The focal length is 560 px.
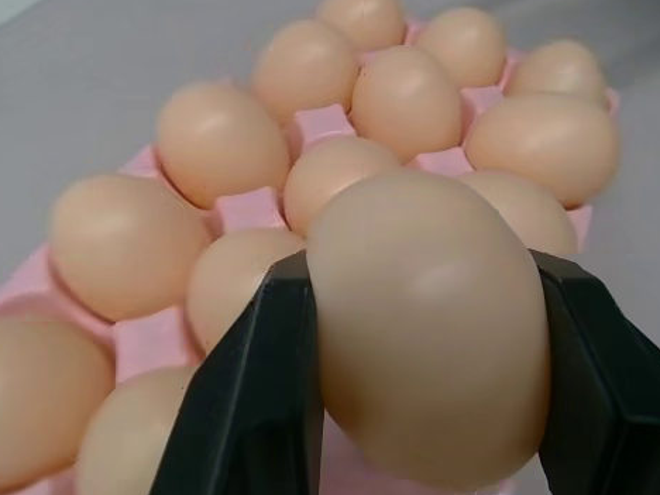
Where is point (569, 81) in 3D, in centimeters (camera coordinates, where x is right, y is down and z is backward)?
(8.8, -6.2, -19.9)

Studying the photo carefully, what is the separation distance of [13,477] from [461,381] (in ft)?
0.320

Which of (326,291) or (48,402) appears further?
(48,402)

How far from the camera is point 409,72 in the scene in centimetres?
18.6

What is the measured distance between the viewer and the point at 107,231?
5.59 inches

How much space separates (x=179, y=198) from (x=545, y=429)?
4.93 inches

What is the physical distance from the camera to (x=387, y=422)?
0.078 m

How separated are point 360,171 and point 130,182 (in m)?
0.063

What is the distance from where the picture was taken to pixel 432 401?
0.242 feet

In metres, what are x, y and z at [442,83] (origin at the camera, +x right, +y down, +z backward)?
(0.039, -0.057, -0.190)

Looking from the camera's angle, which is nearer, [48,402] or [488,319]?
[488,319]

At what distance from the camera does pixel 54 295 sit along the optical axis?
144 mm

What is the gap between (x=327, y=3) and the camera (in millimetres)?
229

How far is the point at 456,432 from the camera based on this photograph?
7.5 cm

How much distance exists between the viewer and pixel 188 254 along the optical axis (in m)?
0.150

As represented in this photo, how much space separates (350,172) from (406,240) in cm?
8.1

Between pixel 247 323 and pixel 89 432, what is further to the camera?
pixel 89 432
